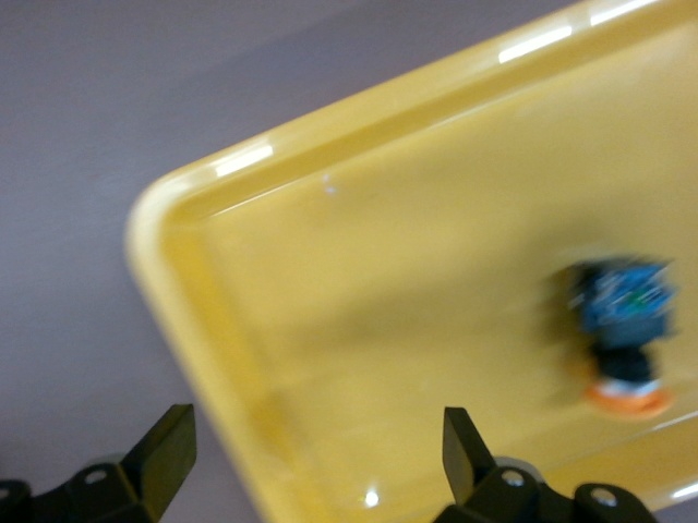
Say the depth of the spot at column 618, row 24. A rough figure will do. -> 192 mm
Is the spot at column 545, row 239 out past 400 mm from the camera? Yes or no? -> no
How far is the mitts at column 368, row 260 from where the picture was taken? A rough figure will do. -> not in this picture
Find a yellow tray. Give the pixel, then the depth in mm. -> column 361, row 272, 232 mm
